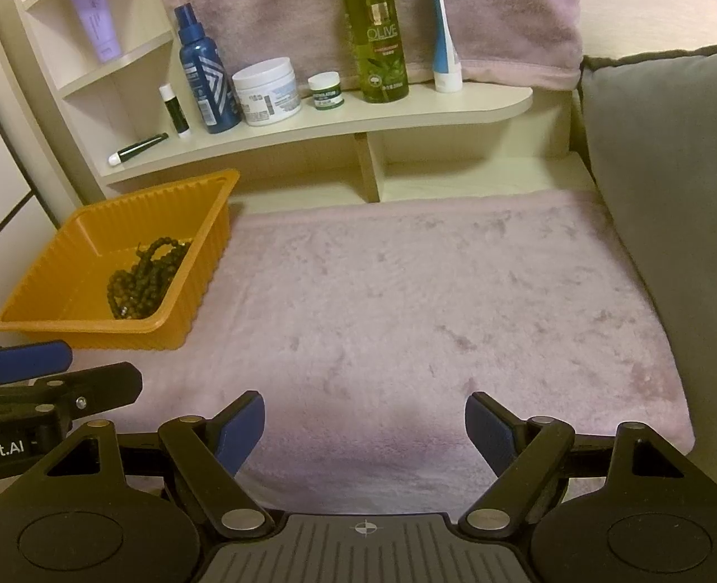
### So how much further back is the spot at pixel <217, 117> than the spot at pixel <712, 182>, then? No need to be exact.
21 centimeters

### The spot at pixel <577, 182> vs the tall green spray bottle at pixel <375, 32>, which is nearer the lens?
the tall green spray bottle at pixel <375, 32>

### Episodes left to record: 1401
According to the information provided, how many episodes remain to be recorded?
1401 episodes

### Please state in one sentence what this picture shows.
The picture shows a black robotic gripper in front of a surface covered with a pinkish plush cloth, with an orange basket on the left and toiletries on a cream shelf behind it.

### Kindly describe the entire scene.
A soft, pinkish cloth covers a flat surface, with a grey cushion standing along the right side. An orange basket holding a dark beaded item rests on the left, and a cream shelf at the back carries various bottles, jars and tubes. The dark jaws of a gripper with blue pads extend into view from the bottom.

### Where along the depth axis is the spot at pixel <8, 329>, counting from the camera? No need to be exact.
32 centimeters

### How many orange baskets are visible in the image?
One basket

